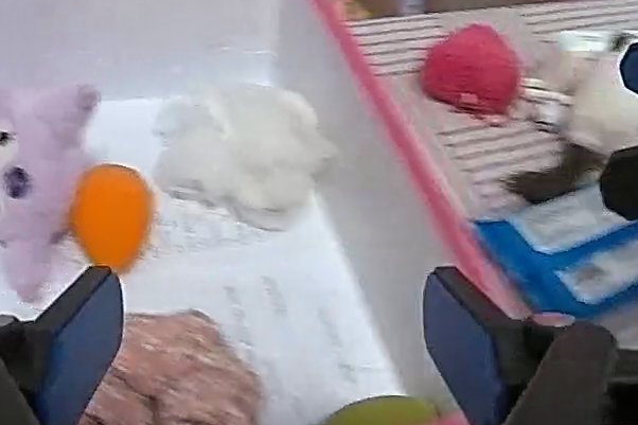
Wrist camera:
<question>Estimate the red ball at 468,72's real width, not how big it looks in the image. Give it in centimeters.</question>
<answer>6.2 cm</answer>
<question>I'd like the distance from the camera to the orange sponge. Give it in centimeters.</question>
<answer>36.5 cm</answer>
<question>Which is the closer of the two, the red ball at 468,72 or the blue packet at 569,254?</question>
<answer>the blue packet</answer>
